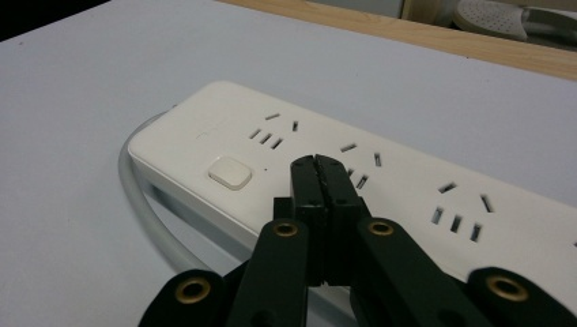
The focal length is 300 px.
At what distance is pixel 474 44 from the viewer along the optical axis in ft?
0.91

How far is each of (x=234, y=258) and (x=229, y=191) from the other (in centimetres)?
3.1

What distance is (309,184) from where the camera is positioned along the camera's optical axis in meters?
0.09

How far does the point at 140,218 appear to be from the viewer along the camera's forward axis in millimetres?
144

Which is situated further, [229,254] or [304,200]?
[229,254]

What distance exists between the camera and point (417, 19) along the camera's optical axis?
130.0 cm

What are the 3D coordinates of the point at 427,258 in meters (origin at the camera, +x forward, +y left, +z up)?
(0.060, -0.029, -0.019)

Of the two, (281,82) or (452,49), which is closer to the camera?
(281,82)

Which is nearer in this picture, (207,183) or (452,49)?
(207,183)

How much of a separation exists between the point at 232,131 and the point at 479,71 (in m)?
0.19

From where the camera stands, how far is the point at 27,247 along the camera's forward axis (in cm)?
13.9

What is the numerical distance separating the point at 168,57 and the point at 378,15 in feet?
0.77

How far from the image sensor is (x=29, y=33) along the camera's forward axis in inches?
12.35

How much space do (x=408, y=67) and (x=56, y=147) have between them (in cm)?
24.8

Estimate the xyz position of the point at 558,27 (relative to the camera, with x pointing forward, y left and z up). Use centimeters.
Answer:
(139.7, -128.8, 64.7)

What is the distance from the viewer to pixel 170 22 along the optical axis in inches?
12.20

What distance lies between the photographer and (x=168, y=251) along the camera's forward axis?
0.430 ft

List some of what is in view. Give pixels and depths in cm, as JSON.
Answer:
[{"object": "square switch button", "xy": [229, 169], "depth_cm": 12.2}]
